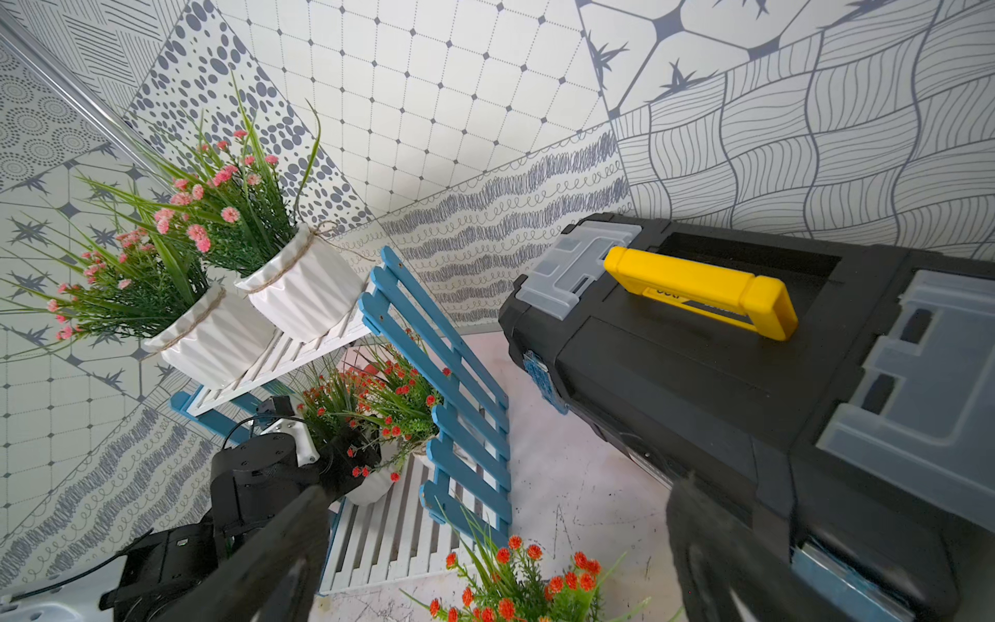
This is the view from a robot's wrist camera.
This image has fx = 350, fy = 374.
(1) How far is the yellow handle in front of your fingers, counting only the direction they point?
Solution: about 5.7 inches
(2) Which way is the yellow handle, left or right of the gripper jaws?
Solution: right
